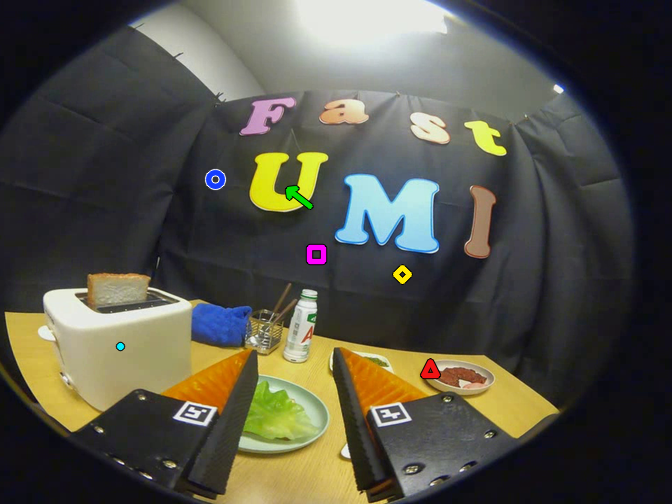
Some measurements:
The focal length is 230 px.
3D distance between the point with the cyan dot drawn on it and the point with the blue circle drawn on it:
979 mm
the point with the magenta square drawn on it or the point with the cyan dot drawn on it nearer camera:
the point with the cyan dot drawn on it
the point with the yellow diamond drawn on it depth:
751 mm
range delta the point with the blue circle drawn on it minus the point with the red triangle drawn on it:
413 mm
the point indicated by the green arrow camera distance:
854 mm
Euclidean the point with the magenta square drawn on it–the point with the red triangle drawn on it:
561 mm
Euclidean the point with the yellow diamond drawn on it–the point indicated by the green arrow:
561 mm
